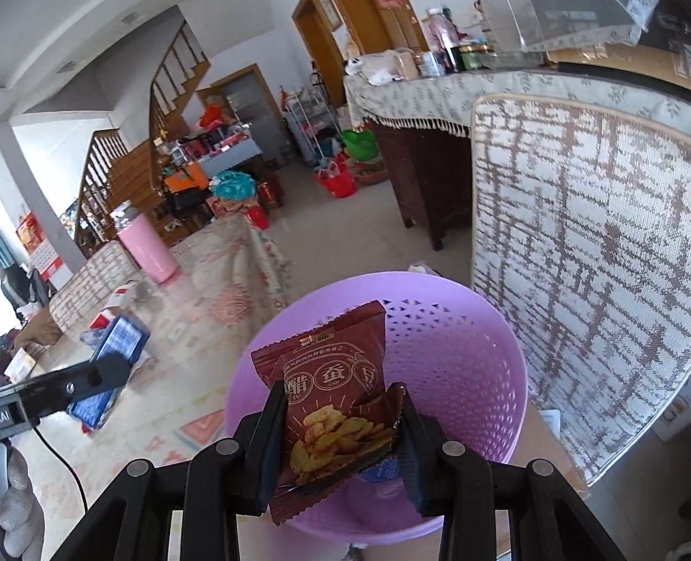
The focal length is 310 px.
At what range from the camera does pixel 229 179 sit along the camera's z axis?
244.9cm

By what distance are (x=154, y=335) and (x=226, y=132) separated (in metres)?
3.154

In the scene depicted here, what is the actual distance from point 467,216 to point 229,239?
1.361m

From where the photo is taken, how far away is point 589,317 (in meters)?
0.287

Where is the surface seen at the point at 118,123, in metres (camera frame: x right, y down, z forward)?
(-4.111, -3.043, 3.942)

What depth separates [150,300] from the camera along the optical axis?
0.511 m

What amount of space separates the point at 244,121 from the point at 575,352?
526.3 cm

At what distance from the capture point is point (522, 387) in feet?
0.513

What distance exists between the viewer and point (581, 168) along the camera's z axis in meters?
0.242

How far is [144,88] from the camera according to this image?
3668 mm

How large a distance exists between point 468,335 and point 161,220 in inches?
142.54

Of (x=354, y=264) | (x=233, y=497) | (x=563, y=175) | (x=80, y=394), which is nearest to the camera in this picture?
(x=233, y=497)

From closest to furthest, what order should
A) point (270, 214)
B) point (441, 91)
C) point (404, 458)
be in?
1. point (404, 458)
2. point (441, 91)
3. point (270, 214)

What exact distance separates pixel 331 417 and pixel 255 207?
9.165 ft

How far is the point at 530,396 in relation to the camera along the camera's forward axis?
0.442 metres

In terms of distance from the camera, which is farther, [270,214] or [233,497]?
[270,214]

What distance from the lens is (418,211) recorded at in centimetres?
158.3

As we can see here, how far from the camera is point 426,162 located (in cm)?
132.8

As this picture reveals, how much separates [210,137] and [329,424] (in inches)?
140.16

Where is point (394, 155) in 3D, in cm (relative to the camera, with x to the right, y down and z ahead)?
(24.9, -64.2, 146.6)

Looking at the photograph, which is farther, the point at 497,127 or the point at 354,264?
the point at 354,264

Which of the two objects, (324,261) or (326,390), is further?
(324,261)

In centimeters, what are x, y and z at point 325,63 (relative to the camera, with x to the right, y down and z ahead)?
(-21.9, -273.5, 311.8)
